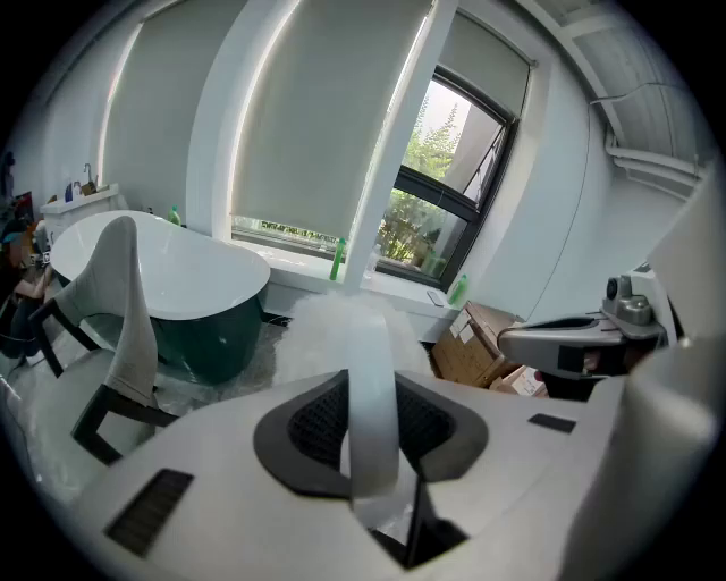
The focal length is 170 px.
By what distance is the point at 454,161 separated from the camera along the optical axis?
1.105 meters

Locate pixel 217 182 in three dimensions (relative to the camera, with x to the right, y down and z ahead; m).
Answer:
(-0.756, -0.551, 0.637)

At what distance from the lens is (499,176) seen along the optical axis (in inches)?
34.13

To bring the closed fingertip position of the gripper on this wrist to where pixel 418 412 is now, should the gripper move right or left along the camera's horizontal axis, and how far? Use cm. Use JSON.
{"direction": "right", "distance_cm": 2.0}

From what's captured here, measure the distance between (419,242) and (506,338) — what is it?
1412 mm

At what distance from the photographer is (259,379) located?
2.393 ft

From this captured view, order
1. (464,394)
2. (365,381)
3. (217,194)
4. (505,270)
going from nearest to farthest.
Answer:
1. (464,394)
2. (365,381)
3. (217,194)
4. (505,270)

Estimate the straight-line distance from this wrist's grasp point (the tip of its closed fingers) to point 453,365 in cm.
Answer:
110.9

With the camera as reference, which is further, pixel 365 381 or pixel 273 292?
pixel 273 292

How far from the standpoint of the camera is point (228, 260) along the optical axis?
2.273ft

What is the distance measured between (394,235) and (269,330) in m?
1.165

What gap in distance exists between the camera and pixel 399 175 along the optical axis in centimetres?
89.3

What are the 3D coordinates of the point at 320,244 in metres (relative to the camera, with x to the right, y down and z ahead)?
(-0.307, -0.314, 1.175)

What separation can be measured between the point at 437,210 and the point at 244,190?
1370 millimetres

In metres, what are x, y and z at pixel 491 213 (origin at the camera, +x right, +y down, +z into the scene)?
(0.873, -0.510, 0.955)

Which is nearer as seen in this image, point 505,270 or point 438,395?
point 438,395

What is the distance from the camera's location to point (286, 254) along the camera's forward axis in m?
1.029

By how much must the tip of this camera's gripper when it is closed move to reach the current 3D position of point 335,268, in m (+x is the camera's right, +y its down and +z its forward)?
(-0.160, -0.162, 0.794)

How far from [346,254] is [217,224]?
2.539 feet

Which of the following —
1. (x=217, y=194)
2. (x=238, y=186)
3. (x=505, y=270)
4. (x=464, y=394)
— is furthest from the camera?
(x=505, y=270)

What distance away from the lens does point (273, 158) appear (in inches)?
28.49

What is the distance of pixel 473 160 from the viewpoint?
106.1 centimetres

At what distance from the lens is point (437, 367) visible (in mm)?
1100

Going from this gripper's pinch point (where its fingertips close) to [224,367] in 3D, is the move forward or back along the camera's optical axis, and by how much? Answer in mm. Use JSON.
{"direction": "forward", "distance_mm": 439}

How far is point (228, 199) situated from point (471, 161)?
1777 mm

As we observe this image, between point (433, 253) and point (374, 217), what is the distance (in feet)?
3.053

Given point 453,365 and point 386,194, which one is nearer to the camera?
point 386,194
